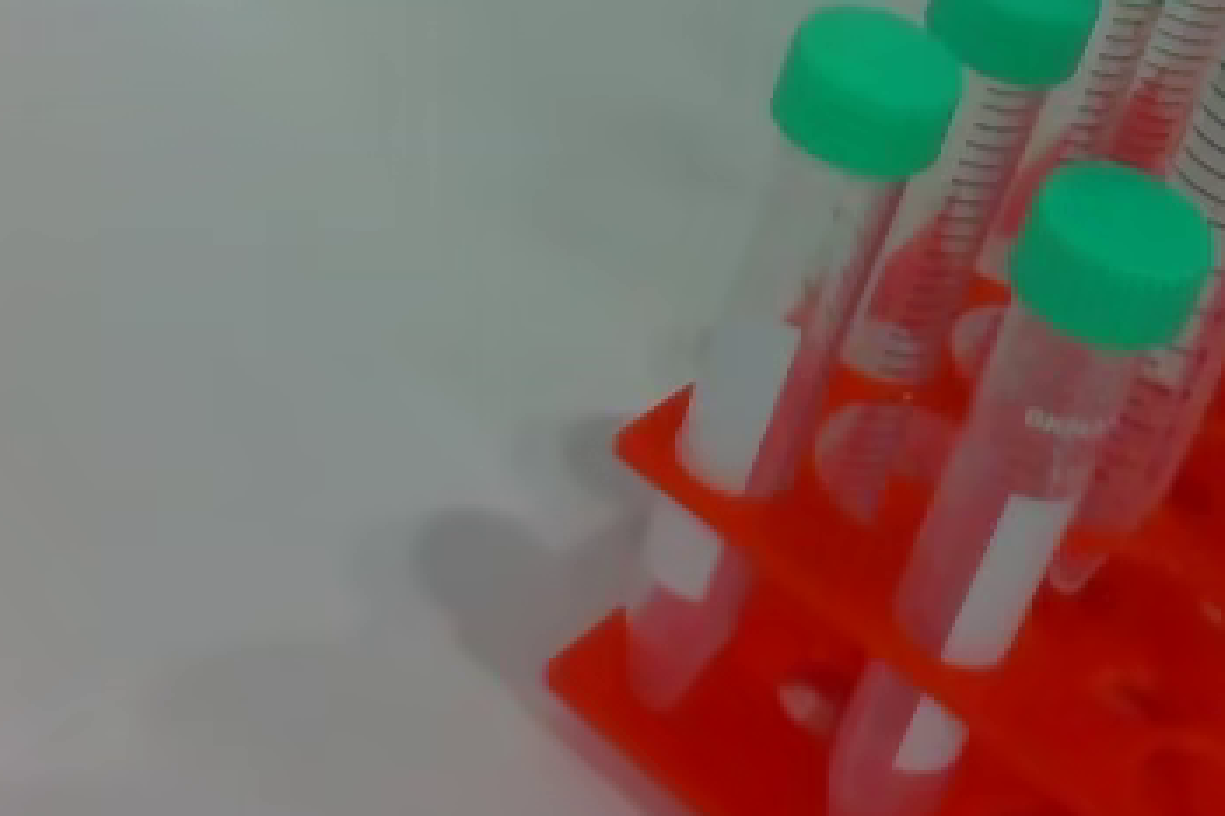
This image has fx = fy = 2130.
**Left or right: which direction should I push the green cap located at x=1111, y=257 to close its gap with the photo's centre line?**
Left.

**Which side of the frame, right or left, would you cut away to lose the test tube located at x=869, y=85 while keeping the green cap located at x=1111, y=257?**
Left.

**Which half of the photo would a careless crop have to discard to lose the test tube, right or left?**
Right.

